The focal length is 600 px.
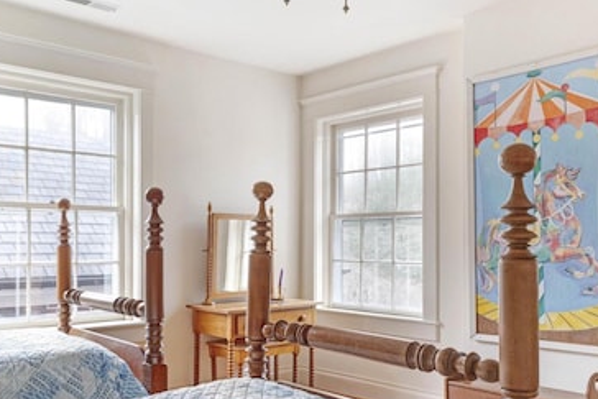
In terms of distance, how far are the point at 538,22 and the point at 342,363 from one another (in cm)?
270

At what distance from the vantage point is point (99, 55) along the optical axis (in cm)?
392

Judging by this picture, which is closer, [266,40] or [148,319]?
[148,319]

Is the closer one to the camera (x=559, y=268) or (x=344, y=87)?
(x=559, y=268)

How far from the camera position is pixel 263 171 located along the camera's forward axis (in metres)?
4.80

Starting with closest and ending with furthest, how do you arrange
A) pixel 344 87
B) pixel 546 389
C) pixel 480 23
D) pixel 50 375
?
pixel 50 375, pixel 546 389, pixel 480 23, pixel 344 87

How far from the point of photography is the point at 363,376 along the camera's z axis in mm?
4437

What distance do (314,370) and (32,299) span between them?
7.52 feet

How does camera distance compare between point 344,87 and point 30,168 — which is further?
point 344,87

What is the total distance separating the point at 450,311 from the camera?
3.99 metres

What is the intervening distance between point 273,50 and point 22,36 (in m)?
1.70

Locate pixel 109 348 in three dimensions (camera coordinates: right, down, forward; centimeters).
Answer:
(-101, 79, 306)

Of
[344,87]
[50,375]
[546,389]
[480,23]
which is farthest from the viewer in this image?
[344,87]

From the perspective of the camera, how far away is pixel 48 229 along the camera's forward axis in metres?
3.72

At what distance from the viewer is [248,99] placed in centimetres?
477

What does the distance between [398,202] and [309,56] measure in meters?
1.28

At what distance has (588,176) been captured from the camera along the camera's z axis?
3.21 metres

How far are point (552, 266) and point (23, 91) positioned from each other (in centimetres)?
326

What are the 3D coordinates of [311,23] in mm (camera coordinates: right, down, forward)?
(71, -1112, 3956)

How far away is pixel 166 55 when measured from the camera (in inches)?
169

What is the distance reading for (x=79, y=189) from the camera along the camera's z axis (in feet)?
12.8

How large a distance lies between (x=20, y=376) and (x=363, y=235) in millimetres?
2817

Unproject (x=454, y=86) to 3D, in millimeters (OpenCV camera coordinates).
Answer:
(1011, -732, 4083)
